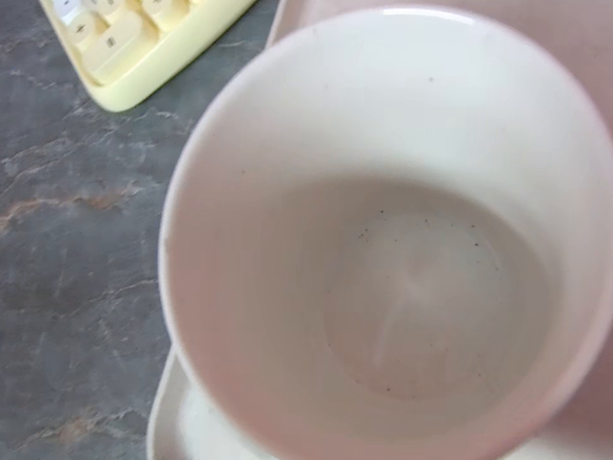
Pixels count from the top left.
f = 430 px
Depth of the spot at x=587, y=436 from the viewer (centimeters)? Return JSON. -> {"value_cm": 12.6}
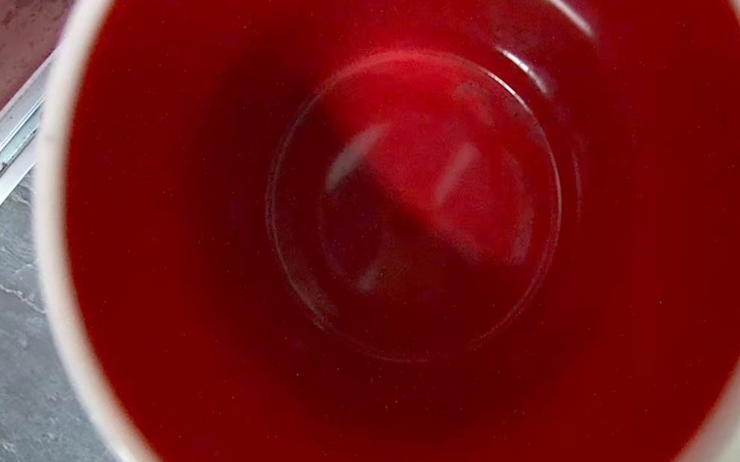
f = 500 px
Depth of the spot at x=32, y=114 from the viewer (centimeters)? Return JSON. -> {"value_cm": 30.2}
